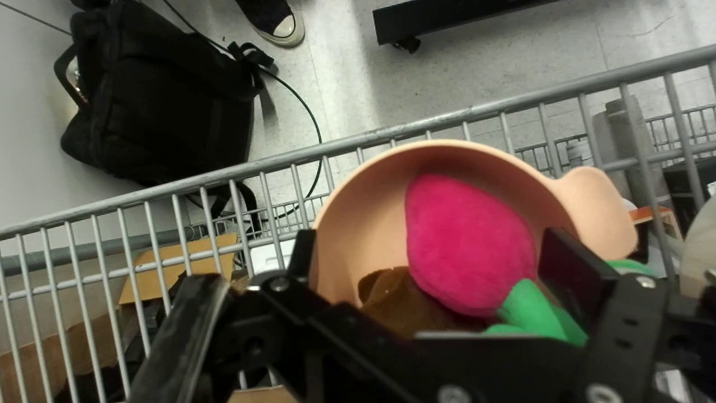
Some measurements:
Q: For my depth test, please say which of the round peach bowl seen at (358,223) and the strawberry plush toy seen at (470,240) is the farther object.
A: the round peach bowl
Q: In this image, which is closer: the spot at (537,240) or the spot at (401,76)?
A: the spot at (537,240)
Q: Depth-wise, the spot at (612,359) or the spot at (470,66): which comes first?
A: the spot at (612,359)
Q: the camera and the spot at (136,148) more than 1000 millimetres apart?
A: no
Q: Is the spot at (279,317) less than 200 millimetres from the camera?
A: yes
Q: What's the depth to the spot at (324,309)?
A: 97 millimetres
